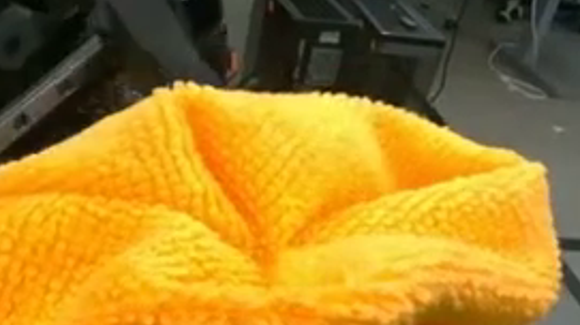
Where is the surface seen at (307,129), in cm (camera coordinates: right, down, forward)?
(0.2, -0.5, 10.1)

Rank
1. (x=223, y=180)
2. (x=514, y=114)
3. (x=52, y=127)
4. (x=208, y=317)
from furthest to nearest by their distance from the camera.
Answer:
1. (x=514, y=114)
2. (x=52, y=127)
3. (x=223, y=180)
4. (x=208, y=317)

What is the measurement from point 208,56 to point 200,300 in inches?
7.91

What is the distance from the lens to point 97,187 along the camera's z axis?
8.8 centimetres

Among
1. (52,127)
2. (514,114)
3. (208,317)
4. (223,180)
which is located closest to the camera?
(208,317)

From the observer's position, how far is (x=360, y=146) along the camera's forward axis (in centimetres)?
10.4

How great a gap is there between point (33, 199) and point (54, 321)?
17 mm

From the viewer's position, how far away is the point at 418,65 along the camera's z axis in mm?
2330

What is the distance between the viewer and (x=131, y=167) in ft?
0.292

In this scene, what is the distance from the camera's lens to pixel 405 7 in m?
2.576

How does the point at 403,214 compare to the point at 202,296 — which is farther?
the point at 403,214

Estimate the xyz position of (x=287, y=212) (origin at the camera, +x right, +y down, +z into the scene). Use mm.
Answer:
(-1, 7, 92)

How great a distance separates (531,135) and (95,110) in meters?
3.037

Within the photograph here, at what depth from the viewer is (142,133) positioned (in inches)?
3.60

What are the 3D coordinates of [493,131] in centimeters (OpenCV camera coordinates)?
(83.0, -12.9, 302.7)

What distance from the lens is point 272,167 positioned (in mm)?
94

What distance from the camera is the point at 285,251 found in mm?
89

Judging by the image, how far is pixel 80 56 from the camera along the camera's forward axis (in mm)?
231

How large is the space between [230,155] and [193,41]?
6.36 inches

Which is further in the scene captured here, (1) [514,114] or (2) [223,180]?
(1) [514,114]

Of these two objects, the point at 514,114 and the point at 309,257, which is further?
the point at 514,114

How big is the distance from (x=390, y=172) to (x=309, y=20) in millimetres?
2175

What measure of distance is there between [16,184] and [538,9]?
3821mm
